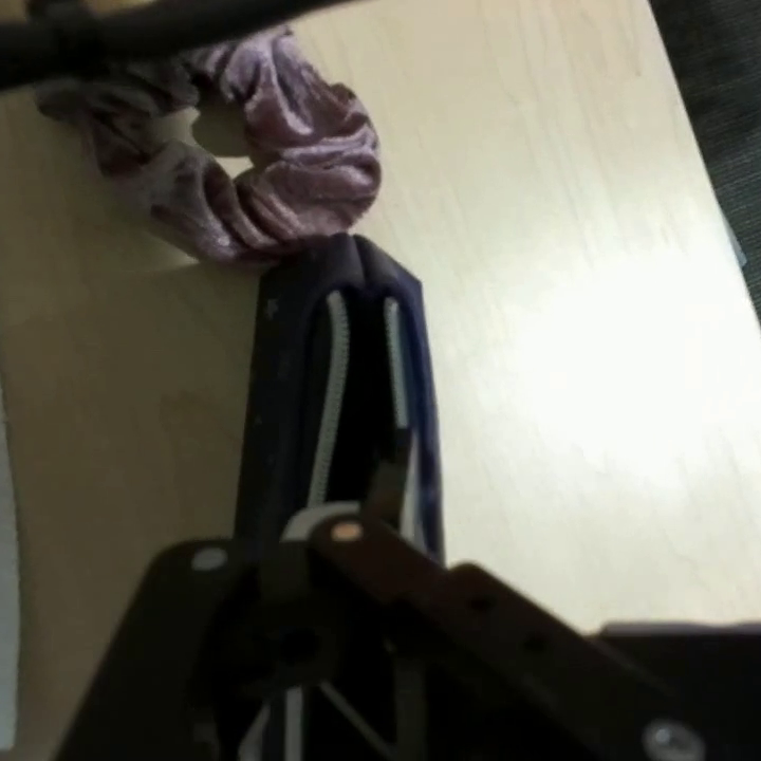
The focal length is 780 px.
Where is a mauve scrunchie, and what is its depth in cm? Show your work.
Position in the image: (249, 218)
Edge pixels: (116, 183), (370, 121)
Apparent span = √((370 − 116)² + (183 − 121)²) = 261 px
Real span ≈ 8.8 cm
Distance = focal length × real span / apparent span = 780 × 8.8 / 261 = 26.3 cm
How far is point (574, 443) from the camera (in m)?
0.321
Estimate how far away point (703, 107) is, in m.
1.189
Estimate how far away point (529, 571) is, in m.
0.318
